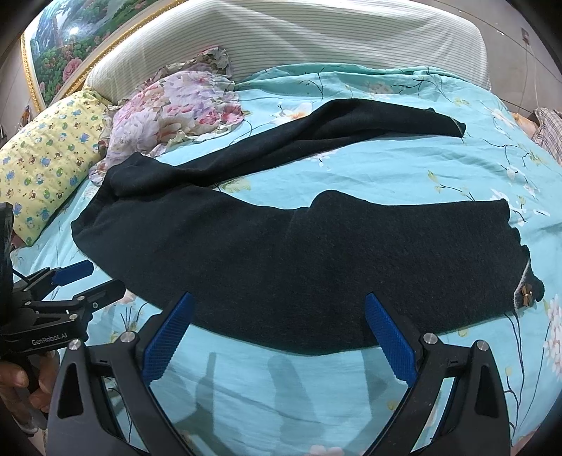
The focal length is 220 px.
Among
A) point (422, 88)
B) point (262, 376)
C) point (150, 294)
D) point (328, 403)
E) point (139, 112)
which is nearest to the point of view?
point (328, 403)

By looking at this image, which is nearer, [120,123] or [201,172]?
[201,172]

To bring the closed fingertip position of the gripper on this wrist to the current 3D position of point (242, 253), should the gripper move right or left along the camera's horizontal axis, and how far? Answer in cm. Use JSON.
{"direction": "left", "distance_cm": 3.3}

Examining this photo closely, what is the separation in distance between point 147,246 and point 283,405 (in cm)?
22.0

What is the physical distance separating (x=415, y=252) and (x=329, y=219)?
0.07 m

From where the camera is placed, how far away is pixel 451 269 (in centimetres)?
11.8

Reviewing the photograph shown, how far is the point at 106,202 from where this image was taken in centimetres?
33.4

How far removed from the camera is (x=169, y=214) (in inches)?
9.86

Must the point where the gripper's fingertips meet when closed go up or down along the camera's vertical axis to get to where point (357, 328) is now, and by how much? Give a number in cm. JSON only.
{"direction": "down", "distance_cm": 2.5}

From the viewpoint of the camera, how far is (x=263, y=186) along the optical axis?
0.844 feet

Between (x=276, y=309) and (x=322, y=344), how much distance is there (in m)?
0.04

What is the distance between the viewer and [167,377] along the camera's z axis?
130mm

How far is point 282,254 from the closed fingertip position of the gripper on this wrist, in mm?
47

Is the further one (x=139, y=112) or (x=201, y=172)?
(x=139, y=112)

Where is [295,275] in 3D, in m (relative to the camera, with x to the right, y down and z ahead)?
(0.012, 0.032, 0.155)

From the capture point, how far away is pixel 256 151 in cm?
28.0

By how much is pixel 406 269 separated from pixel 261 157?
0.747ft

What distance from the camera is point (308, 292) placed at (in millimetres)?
144

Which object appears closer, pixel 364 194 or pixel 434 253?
pixel 434 253

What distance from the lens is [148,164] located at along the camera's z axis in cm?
32.8

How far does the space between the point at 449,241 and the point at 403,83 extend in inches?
18.34

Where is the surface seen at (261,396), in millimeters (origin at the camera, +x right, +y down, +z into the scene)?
(-11, 107, 110)

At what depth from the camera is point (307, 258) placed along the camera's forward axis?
156 millimetres

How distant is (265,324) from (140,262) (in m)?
0.17

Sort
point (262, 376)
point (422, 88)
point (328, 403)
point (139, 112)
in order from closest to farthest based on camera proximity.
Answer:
1. point (328, 403)
2. point (262, 376)
3. point (422, 88)
4. point (139, 112)

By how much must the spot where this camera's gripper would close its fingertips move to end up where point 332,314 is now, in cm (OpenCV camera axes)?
(3.4, 1.7, 0.1)

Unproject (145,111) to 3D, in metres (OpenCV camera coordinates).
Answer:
(-0.345, -0.312, 0.416)
